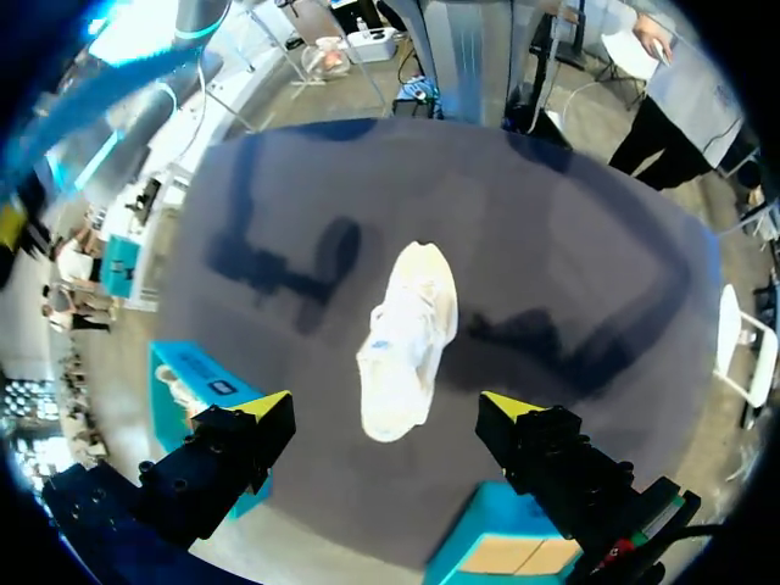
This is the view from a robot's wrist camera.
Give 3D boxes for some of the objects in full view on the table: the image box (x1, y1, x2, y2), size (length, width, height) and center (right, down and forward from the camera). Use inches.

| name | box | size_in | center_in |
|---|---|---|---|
| white shoe | [356, 243, 458, 442] | [10.2, 3.8, 6.1] | [1.1, 2.5, 12.9] |

